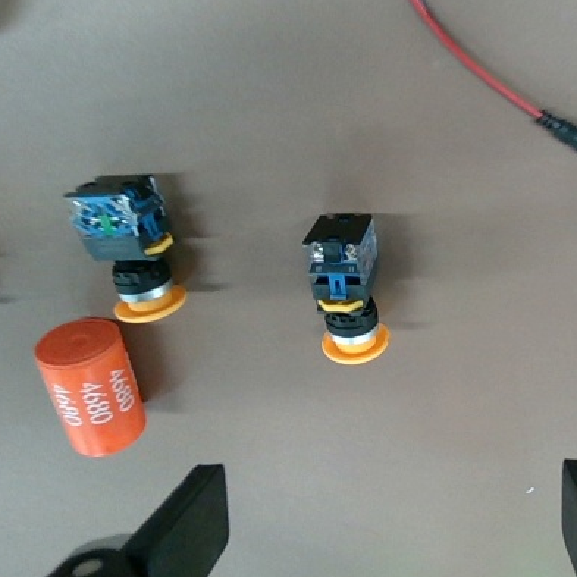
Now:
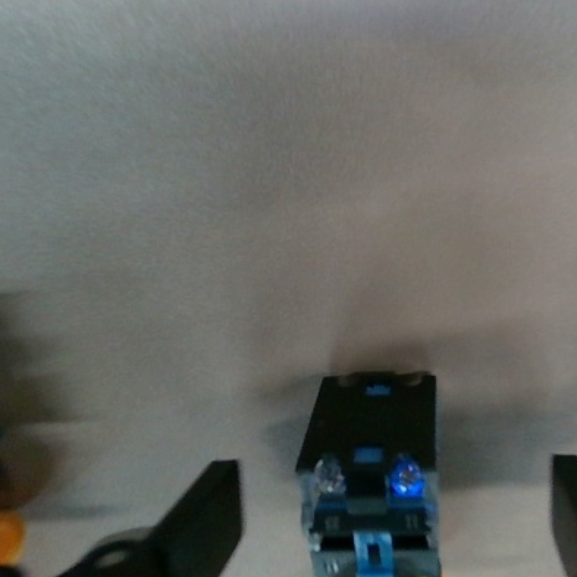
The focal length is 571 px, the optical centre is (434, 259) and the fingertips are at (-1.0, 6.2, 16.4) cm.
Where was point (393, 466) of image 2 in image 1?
[344, 245]
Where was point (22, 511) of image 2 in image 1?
[184, 284]
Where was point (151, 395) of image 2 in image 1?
[243, 224]
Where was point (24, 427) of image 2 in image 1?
[185, 240]
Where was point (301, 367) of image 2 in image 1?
[311, 211]
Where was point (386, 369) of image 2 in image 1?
[350, 212]
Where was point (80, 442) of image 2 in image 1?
[210, 248]
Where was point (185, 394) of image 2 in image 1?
[258, 224]
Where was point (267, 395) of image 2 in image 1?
[296, 225]
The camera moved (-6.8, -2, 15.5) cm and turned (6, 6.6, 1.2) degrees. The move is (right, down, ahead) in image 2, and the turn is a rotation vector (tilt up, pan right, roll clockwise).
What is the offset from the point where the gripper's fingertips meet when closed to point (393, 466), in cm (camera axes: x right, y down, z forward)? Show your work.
Same point in image 1: (344, 245)
Lens distortion: small
Corrected for the turn = (344, 245) rotated by (-6, -6.6, -1.2) degrees = (275, 308)
Shift in y = 308 − 466 = -158 px
Pixels from centre = 308 − 259 = 49 px
Depth = (focal length × move down − pixels from centre × move ahead) ÷ shift = (571 × (-2) − 49 × 15.5) ÷ (-158) = (-1142 − 759.5) ÷ (-158) = -1901.5 ÷ (-158) = 12.0 cm
Right of the camera = (x − centre x) × depth ÷ focal length = (393 − 434) × 12.0 ÷ 571 = -0.9 cm
Down from the camera = (y − centre y) × depth ÷ focal length = (466 − 259) × 12.0 ÷ 571 = 4.4 cm
From the fingertips = (right, down, depth) − fingertips = (-0.9, 4.4, 12.0) − (-1.0, 6.2, 16.4) = (0.1, -1.8, -4.4) cm
Between the fingers? no
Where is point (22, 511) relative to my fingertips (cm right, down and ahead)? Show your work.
Same point in image 1: (184, 284)
Lens distortion: small
Corrected for the turn = (184, 284) rotated by (-6, -6.6, -1.2) degrees = (99, 354)
Shift in y = 354 − 511 = -157 px
Pixels from centre = 354 − 259 = 95 px
Depth = (focal length × move down − pixels from centre × move ahead) ÷ shift = (571 × (-2) − 95 × 15.5) ÷ (-157) = (-1142 − 1472.5) ÷ (-157) = -2614.5 ÷ (-157) = 16.7 cm
Right of the camera = (x − centre x) × depth ÷ focal length = (22 − 434) × 16.7 ÷ 571 = -12.0 cm
Down from the camera = (y − centre y) × depth ÷ focal length = (511 − 259) × 16.7 ÷ 571 = 7.4 cm
From the fingertips = (right, down, depth) − fingertips = (-12.0, 7.4, 16.7) − (-1.0, 6.2, 16.4) = (-11.0, 1.2, 0.3) cm
Between the fingers? no
